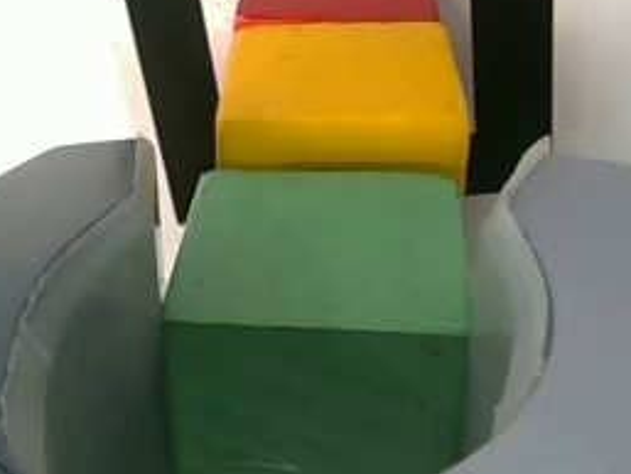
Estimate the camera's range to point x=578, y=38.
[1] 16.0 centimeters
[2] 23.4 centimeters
[2]
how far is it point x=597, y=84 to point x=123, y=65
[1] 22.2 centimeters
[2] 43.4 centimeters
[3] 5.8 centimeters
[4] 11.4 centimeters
[4]
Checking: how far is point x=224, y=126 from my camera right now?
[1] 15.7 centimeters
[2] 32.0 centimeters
[1]
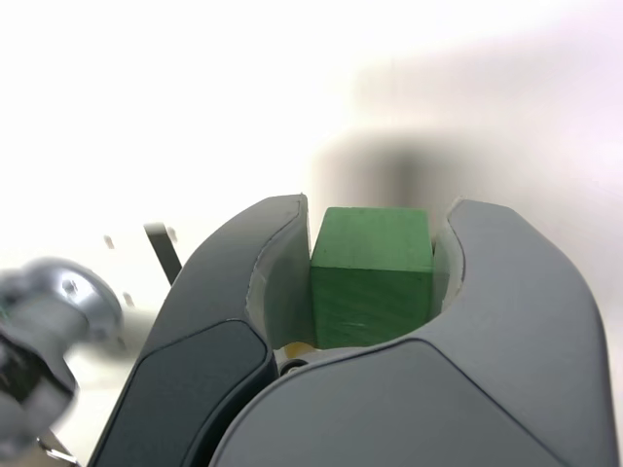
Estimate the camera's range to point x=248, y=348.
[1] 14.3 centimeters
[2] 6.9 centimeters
[2]
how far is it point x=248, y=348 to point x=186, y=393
1.3 centimeters
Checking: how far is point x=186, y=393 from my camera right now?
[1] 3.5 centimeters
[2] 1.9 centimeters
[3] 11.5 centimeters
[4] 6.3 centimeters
[4]
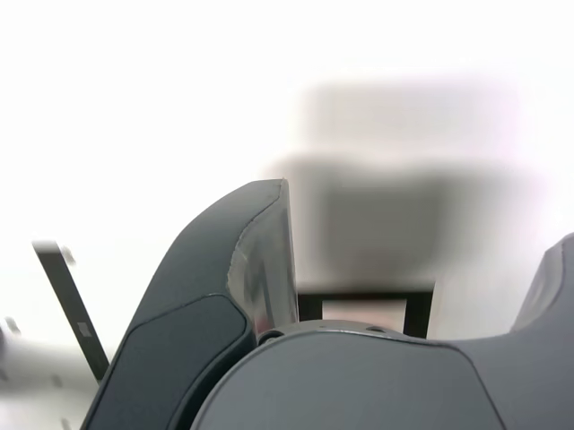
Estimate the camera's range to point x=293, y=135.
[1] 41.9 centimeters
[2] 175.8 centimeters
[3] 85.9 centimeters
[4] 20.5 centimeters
[4]
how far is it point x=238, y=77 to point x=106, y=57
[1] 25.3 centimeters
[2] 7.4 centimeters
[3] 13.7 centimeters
[2]
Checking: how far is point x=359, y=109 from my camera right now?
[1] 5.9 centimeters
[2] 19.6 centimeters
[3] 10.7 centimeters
[2]
